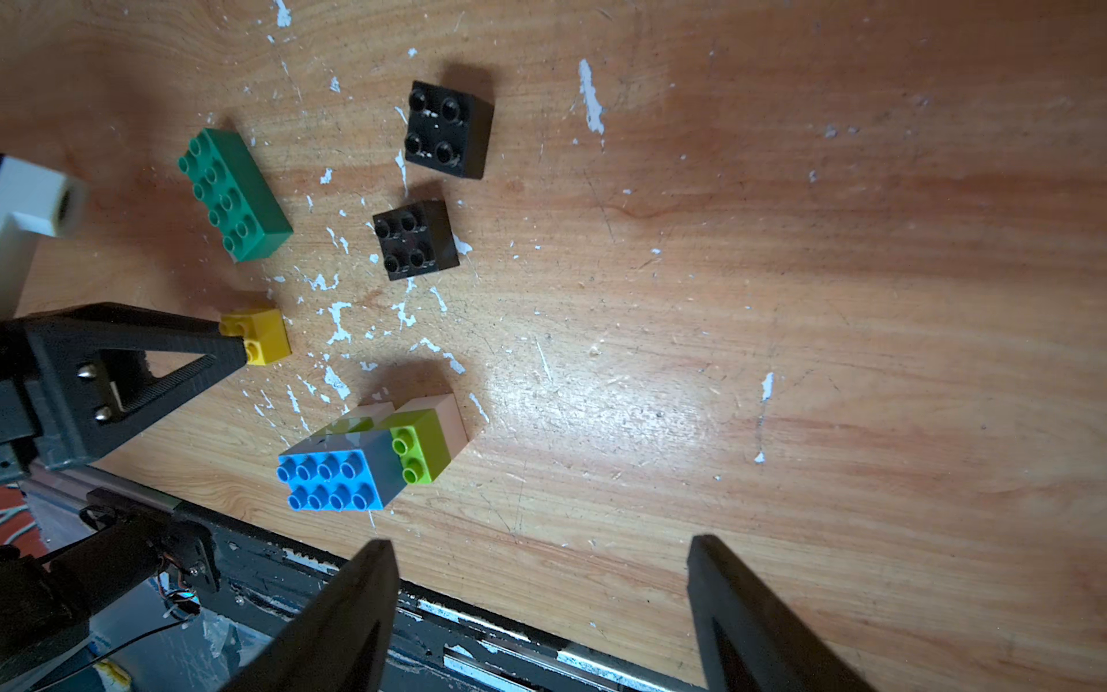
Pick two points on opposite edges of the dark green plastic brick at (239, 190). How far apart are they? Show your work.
Physical span ≈ 3.6 cm
Endpoints: (208, 208), (263, 177)
Apparent span = √((263 - 208)² + (208 - 177)²) = 63 px
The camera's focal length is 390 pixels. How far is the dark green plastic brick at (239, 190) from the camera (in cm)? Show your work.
Depth = focal length · physical span / apparent span = 390 · 3.6 / 63 = 22.3 cm
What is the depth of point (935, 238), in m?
0.140
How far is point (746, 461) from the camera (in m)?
0.184
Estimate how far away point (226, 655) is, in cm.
43.4
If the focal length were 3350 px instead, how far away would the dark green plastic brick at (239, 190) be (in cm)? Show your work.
Depth = focal length · physical span / apparent span = 3350 · 3.6 / 63 = 191.4 cm
